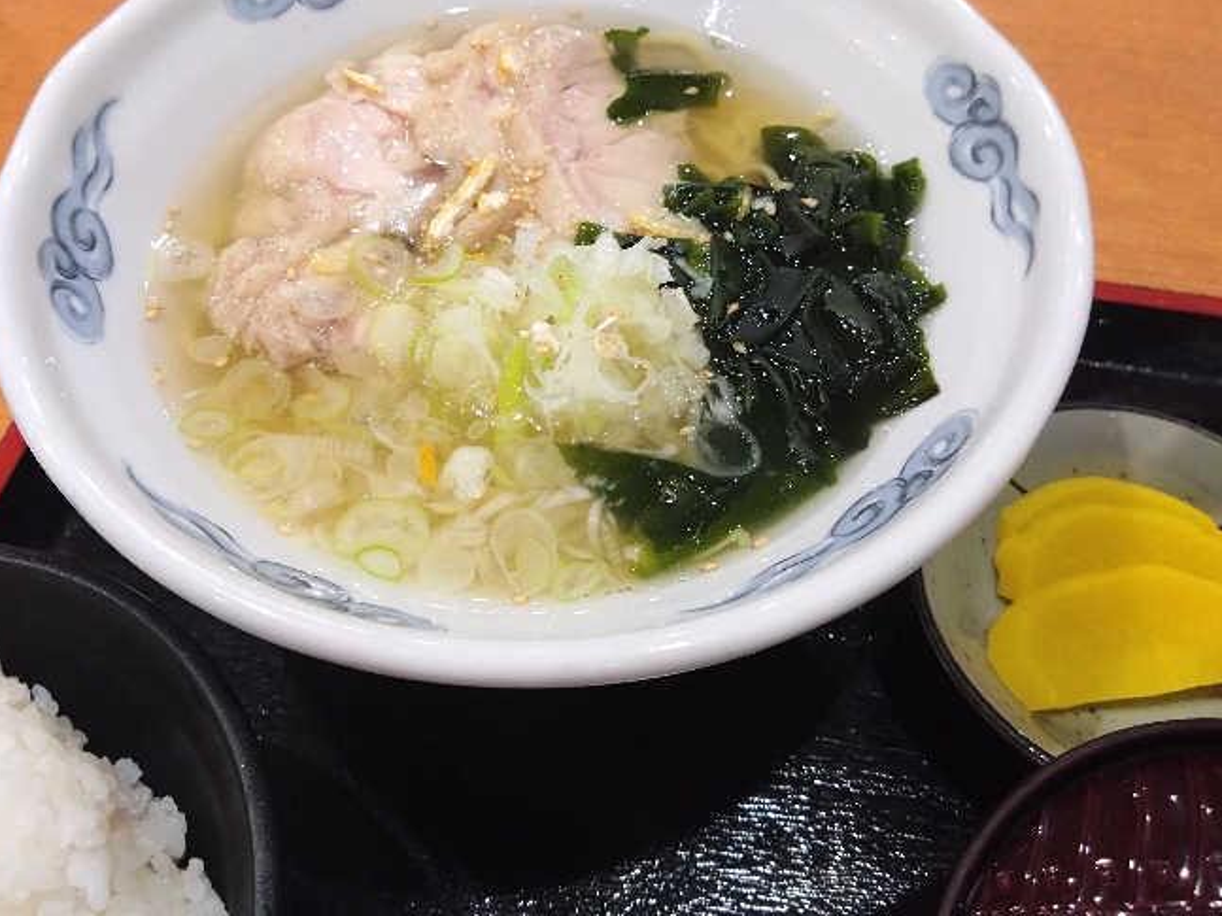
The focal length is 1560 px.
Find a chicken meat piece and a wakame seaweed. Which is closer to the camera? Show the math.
Chicken meat piece: at (427, 172), depth ≈ 34.1 cm
Wakame seaweed: at (780, 339), depth ≈ 29.9 cm
Compare the depths: 29.9 < 34.1
Closer: wakame seaweed
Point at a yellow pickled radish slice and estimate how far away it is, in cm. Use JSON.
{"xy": [1088, 495], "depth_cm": 30.7}
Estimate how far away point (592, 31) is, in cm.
35.5
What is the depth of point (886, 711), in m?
0.29
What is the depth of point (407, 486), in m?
0.30
